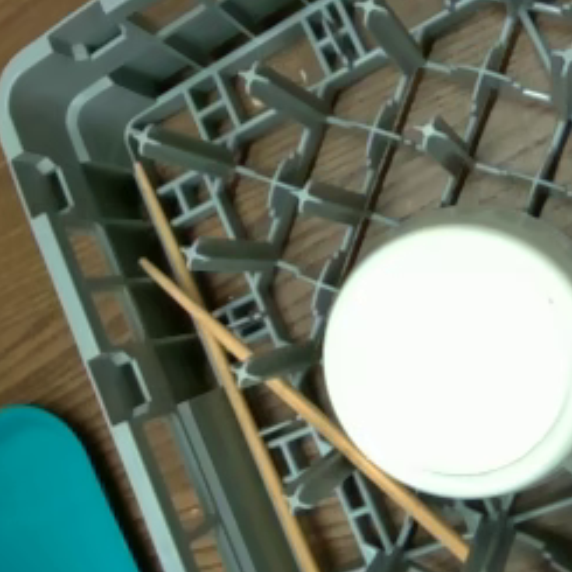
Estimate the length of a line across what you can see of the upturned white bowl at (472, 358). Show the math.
Real size ~ 9.9 cm
Edges: (392, 231), (552, 472)
Size in the image = sqrt((552 - 392)**2 + (472 - 231)**2) = 289 px
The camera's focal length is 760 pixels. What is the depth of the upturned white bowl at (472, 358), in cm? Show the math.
Depth = focal length * real size / size in the image = 760 * 9.9 / 289 = 26.0 cm
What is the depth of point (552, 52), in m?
0.312
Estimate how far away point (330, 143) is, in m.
0.379
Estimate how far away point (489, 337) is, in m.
0.260
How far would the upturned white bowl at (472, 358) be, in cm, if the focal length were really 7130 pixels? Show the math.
Depth = focal length * real size / size in the image = 7130 * 9.9 / 289 = 244.2 cm
